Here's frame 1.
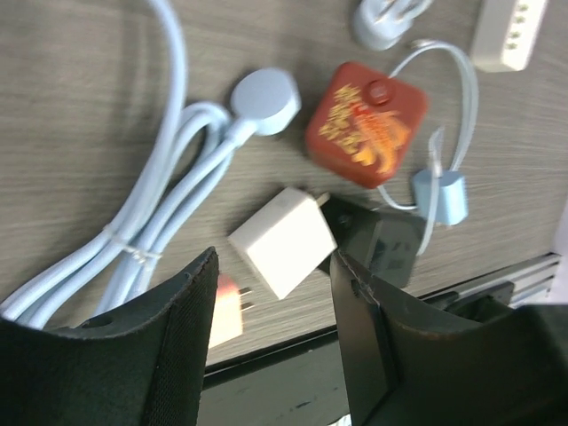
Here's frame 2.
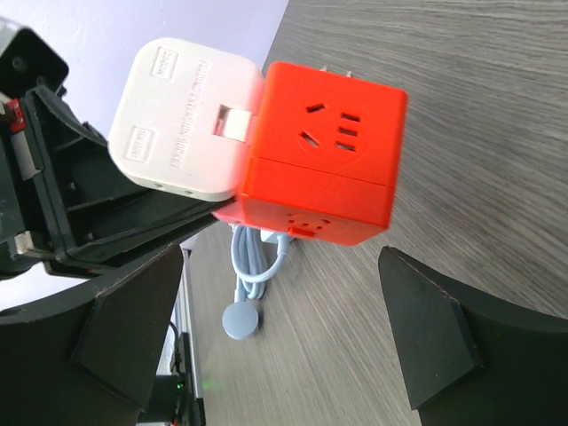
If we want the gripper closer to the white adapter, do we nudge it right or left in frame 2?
left
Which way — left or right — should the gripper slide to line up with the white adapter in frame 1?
right
